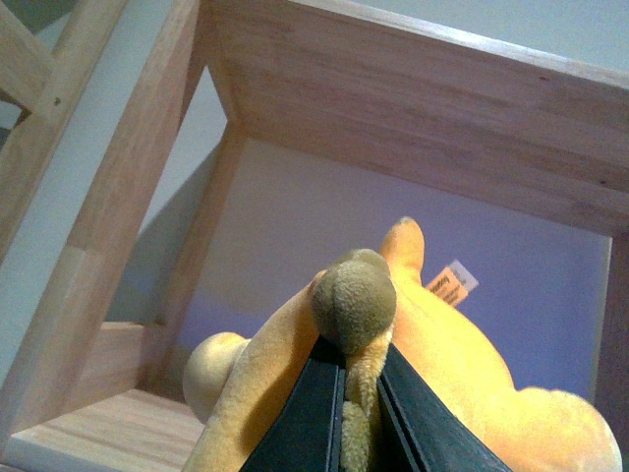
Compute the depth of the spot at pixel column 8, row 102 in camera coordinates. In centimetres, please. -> 52.9
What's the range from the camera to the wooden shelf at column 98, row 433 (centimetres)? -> 30.9
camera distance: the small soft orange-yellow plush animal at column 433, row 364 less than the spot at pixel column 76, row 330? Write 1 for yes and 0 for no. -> 1
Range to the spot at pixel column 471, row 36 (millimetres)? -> 318
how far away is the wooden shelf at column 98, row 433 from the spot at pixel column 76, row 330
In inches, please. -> 3.3
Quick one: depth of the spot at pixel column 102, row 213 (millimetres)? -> 294
